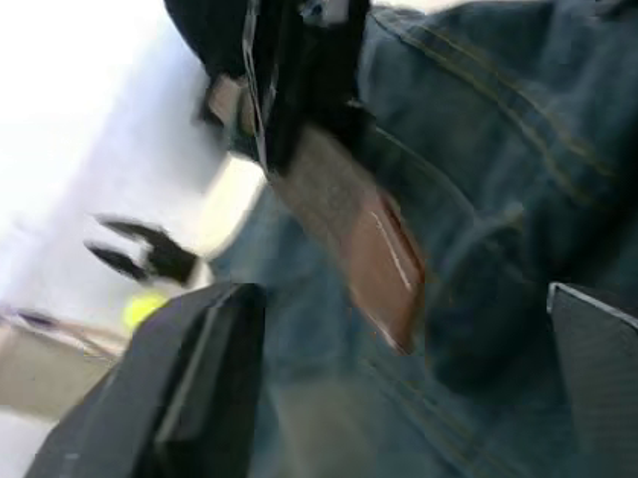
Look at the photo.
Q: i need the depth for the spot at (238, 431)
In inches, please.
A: 3 inches
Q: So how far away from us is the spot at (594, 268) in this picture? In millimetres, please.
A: 163 millimetres
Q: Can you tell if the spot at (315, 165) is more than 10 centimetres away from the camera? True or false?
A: true
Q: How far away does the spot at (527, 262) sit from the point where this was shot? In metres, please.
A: 0.17 metres
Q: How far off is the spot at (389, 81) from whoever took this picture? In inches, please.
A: 11 inches
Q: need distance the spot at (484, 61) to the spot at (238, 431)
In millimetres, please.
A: 198 millimetres
